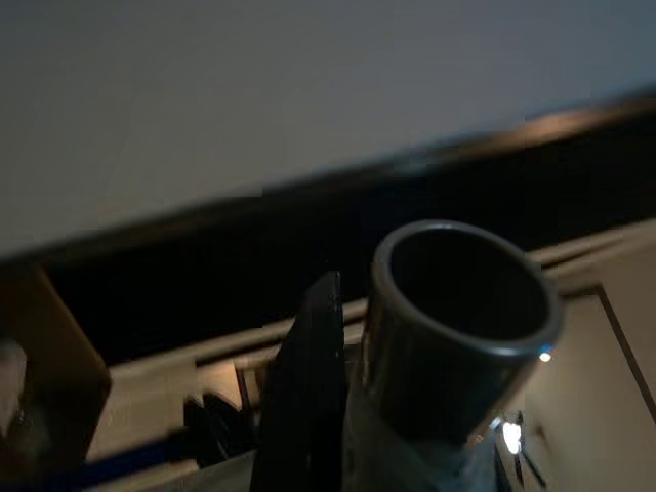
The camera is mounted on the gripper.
Operator: Quick one: depth of pixel (488,429)?
Robot: Approximately 6.2cm.
Operator: Along the viewing direction, how far away is pixel (505,279)?
Robot: That's 6.6cm.
Operator: Need the closer of pixel (322,345) and pixel (421,315) to the camera.
Robot: Pixel (421,315), it seems.
Operator: Give me the depth of pixel (292,411).
Robot: I'd say 7.5cm.
Operator: Estimate the camera's range to pixel (467,405).
Robot: Close to 5.5cm.
Operator: What's the distance from my viewpoint to pixel (524,276)?
Robot: Its depth is about 6.4cm.
